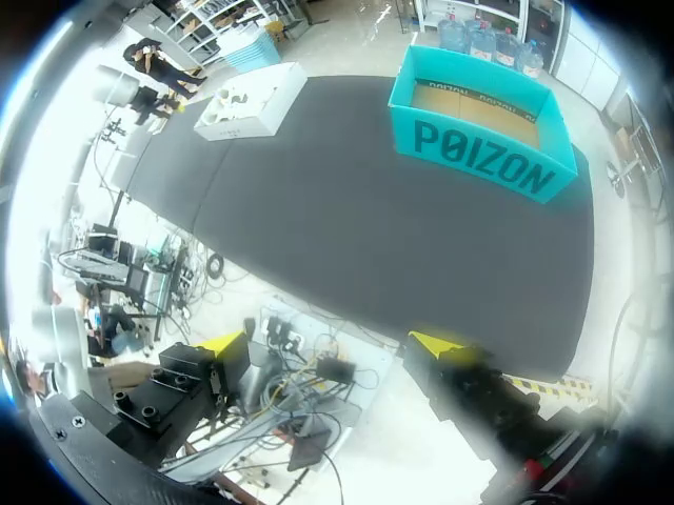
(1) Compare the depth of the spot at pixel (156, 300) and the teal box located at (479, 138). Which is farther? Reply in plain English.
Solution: Out of the spot at pixel (156, 300) and the teal box located at (479, 138), the one further from the camera is the spot at pixel (156, 300).
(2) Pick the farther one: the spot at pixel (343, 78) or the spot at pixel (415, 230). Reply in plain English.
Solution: Seen from the camera, of the spot at pixel (343, 78) and the spot at pixel (415, 230) the further one is the spot at pixel (343, 78).
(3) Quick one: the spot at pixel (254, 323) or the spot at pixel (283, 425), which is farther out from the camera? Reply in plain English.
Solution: When the spot at pixel (283, 425) and the spot at pixel (254, 323) are compared by camera distance, the farther is the spot at pixel (254, 323).
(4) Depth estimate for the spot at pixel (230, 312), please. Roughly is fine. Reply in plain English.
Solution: From where the picture was taken, the spot at pixel (230, 312) is about 1473 millimeters away.
